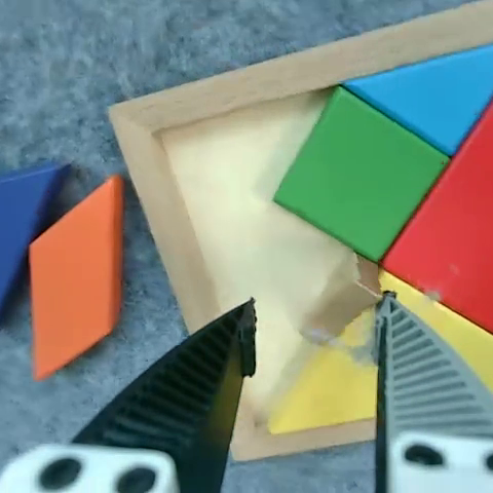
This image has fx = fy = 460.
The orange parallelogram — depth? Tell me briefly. 5.4 inches.
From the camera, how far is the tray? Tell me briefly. 5.3 inches, roughly.
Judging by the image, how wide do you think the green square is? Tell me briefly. Around 1.4 inches, I'd say.
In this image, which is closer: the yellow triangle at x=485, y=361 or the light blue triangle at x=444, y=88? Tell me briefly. I'd say the light blue triangle.
